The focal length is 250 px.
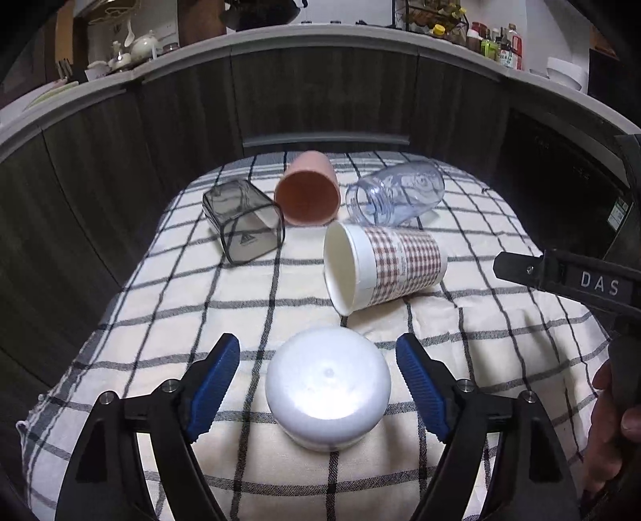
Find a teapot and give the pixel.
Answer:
[142, 46]

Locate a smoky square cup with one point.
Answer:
(242, 221)

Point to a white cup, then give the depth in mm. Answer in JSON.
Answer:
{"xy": [327, 388], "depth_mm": 100}

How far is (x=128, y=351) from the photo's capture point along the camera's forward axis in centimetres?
17.0

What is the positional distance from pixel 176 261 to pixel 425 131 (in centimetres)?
88.0

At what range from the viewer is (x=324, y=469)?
119 millimetres

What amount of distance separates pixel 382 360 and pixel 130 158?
950 millimetres

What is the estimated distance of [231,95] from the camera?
0.614 m

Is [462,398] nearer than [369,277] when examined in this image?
Yes

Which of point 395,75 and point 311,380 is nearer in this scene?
point 311,380

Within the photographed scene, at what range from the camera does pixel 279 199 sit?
0.264m

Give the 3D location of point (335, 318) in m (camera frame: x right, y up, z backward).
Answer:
(0.014, -0.038, -0.202)

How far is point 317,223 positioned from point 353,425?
228 millimetres

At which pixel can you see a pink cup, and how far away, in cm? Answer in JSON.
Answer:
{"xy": [307, 188], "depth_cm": 26.3}

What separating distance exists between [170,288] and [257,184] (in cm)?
22.5

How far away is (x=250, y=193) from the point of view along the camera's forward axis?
0.810 feet

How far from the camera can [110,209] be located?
544 mm

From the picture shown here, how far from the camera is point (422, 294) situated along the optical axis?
0.704ft

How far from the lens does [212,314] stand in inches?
8.01

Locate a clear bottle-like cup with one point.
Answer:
[397, 192]

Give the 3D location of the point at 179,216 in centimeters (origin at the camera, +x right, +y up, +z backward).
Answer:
(-20.8, 8.4, -32.0)

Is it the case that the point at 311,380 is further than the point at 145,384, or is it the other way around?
the point at 145,384
